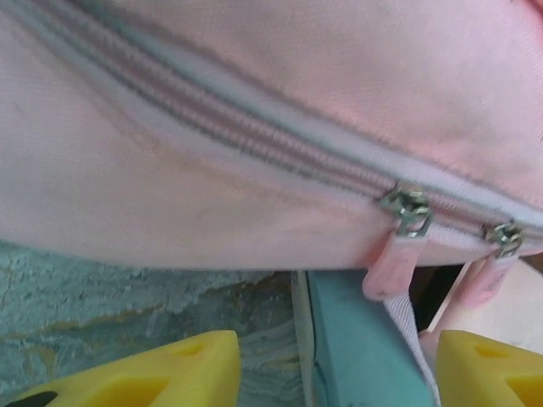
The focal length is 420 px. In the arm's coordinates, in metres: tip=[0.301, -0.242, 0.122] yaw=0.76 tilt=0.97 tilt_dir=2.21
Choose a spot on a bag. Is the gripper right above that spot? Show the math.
Bag: at (222, 108)
Where the gripper would land: (298, 391)
Offset right in the picture: about -0.028 m
Offset up in the picture: about 0.037 m
Picture right, in the arm's axes = (cos(yaw), sin(yaw)) = (cos(0.76), sin(0.76)) = (0.725, 0.689)
Picture up, in the arm's axes = (-sin(yaw), cos(yaw)) = (-0.689, 0.725)
Move = offset right * picture right + offset up * picture up = -0.028 * (0.725, 0.689) + 0.037 * (-0.689, 0.725) = (-0.046, 0.008) m
Target = tip + move = (0.301, -0.242) + (-0.046, 0.008) = (0.255, -0.234) m
Distance to move = sqrt((-0.046)^2 + 0.008^2) = 0.047 m
Lined up (within 0.02 m)? 0.047 >= 0.02, so no
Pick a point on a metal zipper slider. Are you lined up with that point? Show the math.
Metal zipper slider: at (391, 272)
Where the gripper would land: (298, 391)
Offset right in the picture: about 0.018 m
Offset up in the picture: about 0.025 m
Picture right, in the arm's axes = (cos(yaw), sin(yaw)) = (cos(0.76), sin(0.76)) = (0.725, 0.689)
Picture up, in the arm's axes = (-sin(yaw), cos(yaw)) = (-0.689, 0.725)
Move = offset right * picture right + offset up * picture up = 0.018 * (0.725, 0.689) + 0.025 * (-0.689, 0.725) = (-0.004, 0.031) m
Target = tip + move = (0.301, -0.242) + (-0.004, 0.031) = (0.297, -0.211) m
Distance to move = sqrt((-0.004)^2 + 0.031^2) = 0.031 m
Lined up (within 0.02 m)? 0.031 >= 0.02, so no
